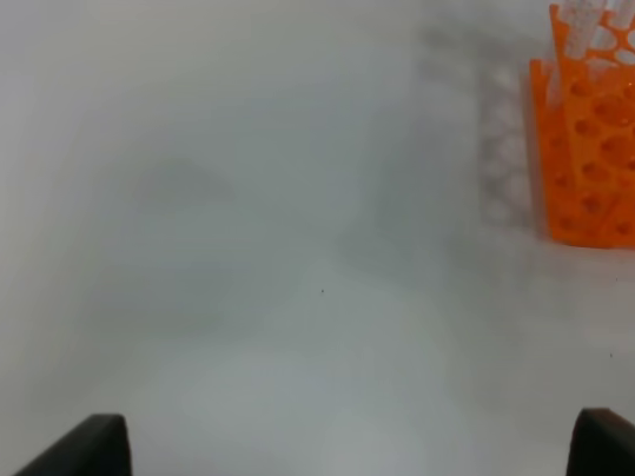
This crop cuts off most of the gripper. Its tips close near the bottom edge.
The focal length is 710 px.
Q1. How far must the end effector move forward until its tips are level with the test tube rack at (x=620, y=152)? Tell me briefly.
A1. Still 34.7 centimetres.

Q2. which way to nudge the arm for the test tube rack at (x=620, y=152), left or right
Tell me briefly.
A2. Confirmed: right.

